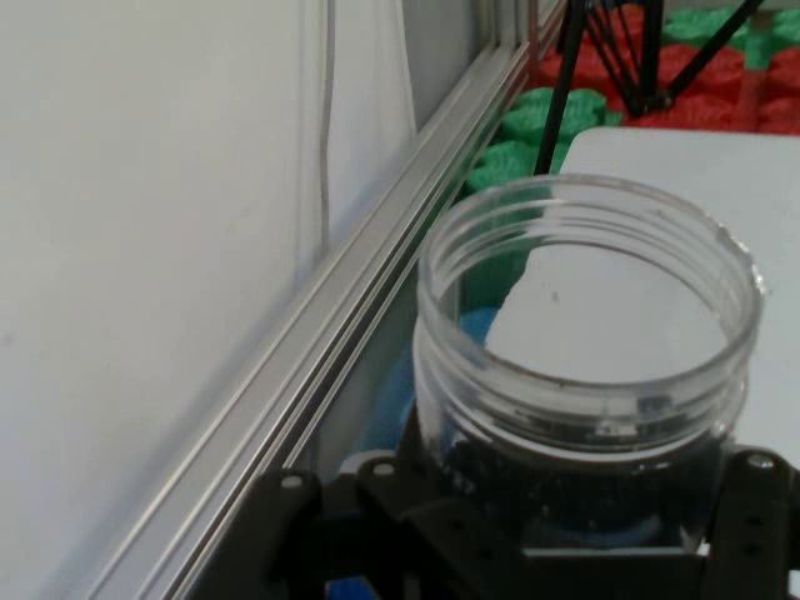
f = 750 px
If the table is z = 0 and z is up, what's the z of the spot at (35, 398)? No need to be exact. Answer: Roughly 10 cm.
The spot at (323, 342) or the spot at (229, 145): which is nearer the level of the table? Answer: The spot at (323, 342).
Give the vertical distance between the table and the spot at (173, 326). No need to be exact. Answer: Roughly 6 cm.
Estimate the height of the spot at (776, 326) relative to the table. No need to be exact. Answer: Roughly 0 cm.
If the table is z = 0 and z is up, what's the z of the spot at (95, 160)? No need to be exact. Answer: Roughly 20 cm.
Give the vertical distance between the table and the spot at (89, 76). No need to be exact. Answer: Roughly 25 cm.
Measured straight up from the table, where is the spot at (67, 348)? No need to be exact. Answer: Roughly 11 cm.
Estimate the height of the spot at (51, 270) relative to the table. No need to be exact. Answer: Roughly 16 cm.
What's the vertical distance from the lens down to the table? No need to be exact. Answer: Roughly 39 cm.
